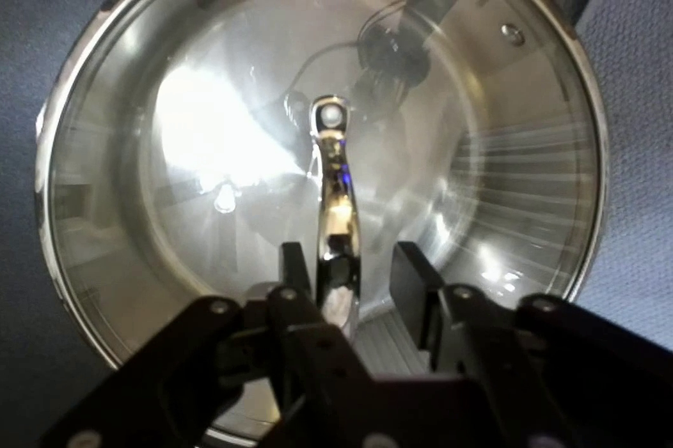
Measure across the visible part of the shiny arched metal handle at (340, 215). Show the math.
True span ≈ 1.2 cm
Endpoints: (319, 216), (357, 215)
Span in the image = √((357 - 319)² + (216 - 215)²) = 38 px
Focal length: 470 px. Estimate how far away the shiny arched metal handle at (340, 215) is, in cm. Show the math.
Distance = focal length × true span / span in the image = 470 × 1.2 / 38 = 14.8 cm
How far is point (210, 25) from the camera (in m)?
0.270
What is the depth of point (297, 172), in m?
0.304
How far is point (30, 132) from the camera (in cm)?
30.2
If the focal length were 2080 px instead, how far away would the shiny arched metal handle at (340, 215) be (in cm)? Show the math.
Distance = focal length × true span / span in the image = 2080 × 1.2 / 38 = 65.7 cm
